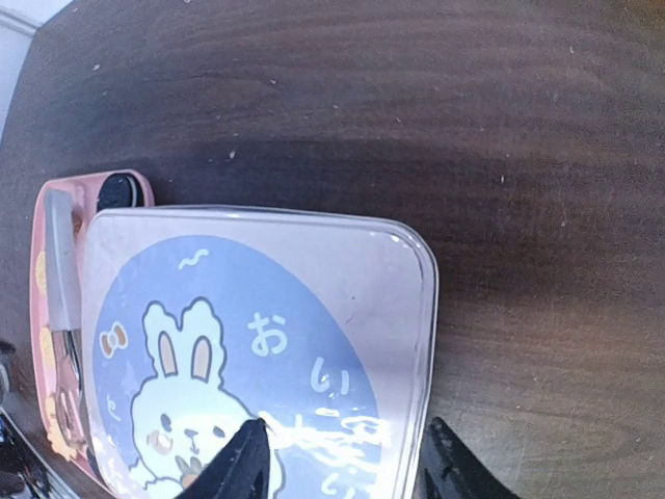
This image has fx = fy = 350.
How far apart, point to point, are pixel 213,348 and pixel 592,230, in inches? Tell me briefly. I get 7.2 inches.
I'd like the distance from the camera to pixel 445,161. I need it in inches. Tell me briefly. That's 6.6 inches.
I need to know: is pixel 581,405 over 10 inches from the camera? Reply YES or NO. NO
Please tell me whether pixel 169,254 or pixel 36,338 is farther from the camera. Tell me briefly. Probably pixel 36,338.
